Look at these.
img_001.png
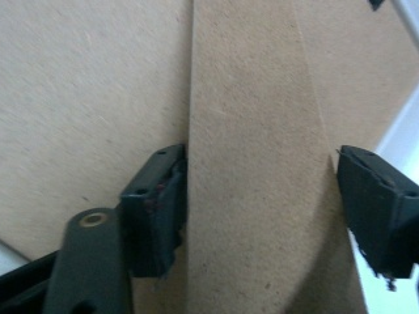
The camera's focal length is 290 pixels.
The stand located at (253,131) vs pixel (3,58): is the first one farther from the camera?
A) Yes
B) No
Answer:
B
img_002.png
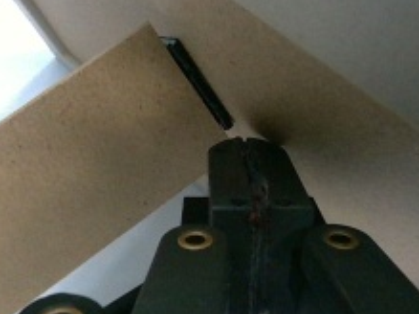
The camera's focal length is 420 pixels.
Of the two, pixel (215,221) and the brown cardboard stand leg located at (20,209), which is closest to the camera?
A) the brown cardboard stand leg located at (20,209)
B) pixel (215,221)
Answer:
B
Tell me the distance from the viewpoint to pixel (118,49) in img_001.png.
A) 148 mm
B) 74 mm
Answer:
A
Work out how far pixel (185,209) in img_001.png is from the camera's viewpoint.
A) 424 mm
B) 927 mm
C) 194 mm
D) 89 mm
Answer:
D
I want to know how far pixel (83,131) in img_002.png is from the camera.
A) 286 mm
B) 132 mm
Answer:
B
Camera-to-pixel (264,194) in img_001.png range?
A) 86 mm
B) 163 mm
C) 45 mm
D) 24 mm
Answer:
A
